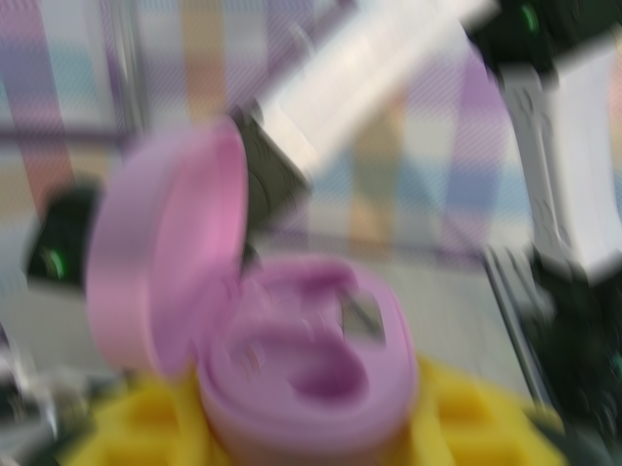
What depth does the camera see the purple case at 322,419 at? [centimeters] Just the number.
5.3
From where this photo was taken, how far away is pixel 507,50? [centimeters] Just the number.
27.8
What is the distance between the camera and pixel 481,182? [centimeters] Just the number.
68.7
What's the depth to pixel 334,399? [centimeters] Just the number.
6.7
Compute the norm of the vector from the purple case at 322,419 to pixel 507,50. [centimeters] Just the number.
31.3
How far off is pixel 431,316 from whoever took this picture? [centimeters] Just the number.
51.8
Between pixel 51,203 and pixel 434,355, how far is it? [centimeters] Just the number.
40.3
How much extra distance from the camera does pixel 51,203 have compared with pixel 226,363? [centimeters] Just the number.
15.4
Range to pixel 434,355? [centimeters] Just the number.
44.0
